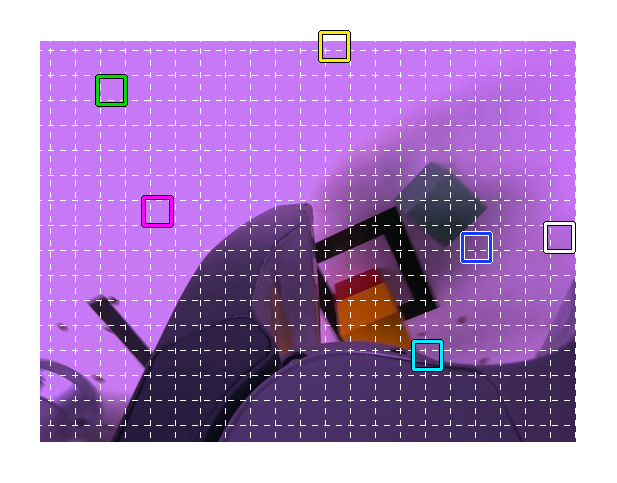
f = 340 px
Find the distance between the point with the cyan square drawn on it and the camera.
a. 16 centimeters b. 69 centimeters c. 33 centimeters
c. 33 centimeters
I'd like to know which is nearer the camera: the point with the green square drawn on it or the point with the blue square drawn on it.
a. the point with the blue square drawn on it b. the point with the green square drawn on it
b. the point with the green square drawn on it
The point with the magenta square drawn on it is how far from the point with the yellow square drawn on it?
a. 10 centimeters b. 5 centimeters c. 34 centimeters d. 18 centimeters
d. 18 centimeters
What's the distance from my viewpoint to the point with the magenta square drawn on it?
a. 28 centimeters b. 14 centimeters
a. 28 centimeters
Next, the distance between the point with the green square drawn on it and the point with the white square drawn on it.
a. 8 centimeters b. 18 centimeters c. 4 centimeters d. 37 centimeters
d. 37 centimeters
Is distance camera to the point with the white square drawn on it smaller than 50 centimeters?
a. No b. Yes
b. Yes
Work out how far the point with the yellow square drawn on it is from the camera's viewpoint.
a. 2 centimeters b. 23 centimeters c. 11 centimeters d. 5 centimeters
b. 23 centimeters
